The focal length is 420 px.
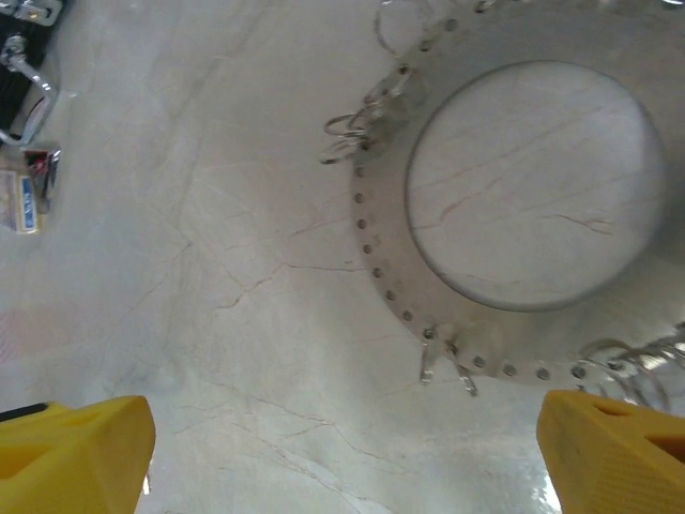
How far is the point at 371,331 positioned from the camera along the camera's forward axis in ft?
0.638

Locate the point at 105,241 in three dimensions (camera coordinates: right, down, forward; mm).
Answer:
(-188, -14, 339)

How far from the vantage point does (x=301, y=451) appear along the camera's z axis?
9.12 inches

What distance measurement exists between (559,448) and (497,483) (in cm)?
9.7

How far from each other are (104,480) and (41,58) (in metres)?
0.409

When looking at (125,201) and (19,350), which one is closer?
(125,201)

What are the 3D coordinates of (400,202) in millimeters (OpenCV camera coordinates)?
(27, -23, 178)

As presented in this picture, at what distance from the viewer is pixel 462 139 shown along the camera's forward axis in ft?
0.524

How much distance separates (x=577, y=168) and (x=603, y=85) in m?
0.026

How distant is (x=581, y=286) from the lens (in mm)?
142

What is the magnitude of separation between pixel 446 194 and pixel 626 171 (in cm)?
5.9

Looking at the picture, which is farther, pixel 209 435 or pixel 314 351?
pixel 209 435

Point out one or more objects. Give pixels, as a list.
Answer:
- keyring (385, 269)

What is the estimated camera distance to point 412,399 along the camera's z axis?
0.186 m

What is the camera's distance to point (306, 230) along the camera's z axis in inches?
8.30

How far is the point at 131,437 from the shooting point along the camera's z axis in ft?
0.282

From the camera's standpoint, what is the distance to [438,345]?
6.88 inches
